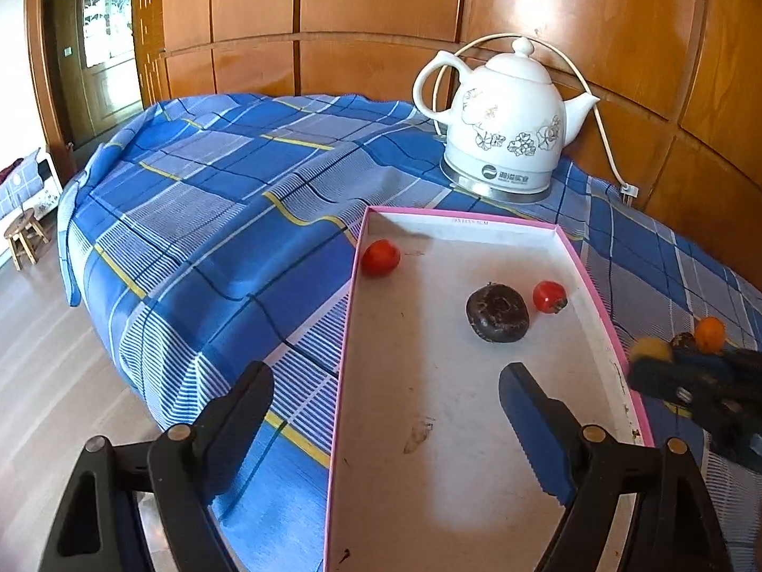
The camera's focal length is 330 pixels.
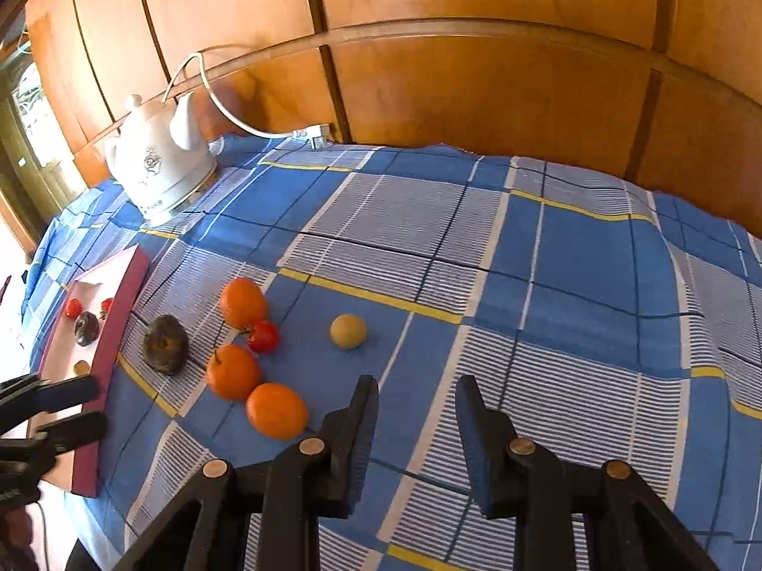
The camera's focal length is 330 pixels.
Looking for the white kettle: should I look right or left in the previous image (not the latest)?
right
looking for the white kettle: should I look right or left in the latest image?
left
